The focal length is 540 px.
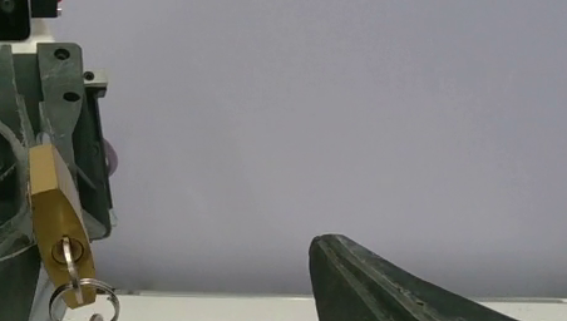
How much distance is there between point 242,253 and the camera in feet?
2.565

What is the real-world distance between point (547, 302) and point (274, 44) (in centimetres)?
50.1

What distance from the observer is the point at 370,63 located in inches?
26.31

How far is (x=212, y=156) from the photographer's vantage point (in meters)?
0.711

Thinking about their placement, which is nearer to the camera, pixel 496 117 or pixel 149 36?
pixel 149 36

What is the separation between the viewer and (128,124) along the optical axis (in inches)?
26.89

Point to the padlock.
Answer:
(59, 206)

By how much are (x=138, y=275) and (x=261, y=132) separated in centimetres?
29.7

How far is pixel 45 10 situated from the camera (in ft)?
0.936

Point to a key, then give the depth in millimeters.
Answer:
[67,255], 124 millimeters

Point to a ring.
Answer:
(84, 310)

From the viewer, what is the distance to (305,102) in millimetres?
685

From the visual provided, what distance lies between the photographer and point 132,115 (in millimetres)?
679

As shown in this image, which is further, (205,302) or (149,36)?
(205,302)

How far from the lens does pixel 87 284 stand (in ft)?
0.424

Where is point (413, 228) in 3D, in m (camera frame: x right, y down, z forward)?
(0.170, 0.093, 0.776)

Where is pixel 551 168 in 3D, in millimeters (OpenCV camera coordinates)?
(327, 11, 745)

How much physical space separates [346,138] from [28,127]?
0.533m

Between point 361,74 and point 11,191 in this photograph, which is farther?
point 361,74

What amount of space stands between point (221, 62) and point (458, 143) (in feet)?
1.023
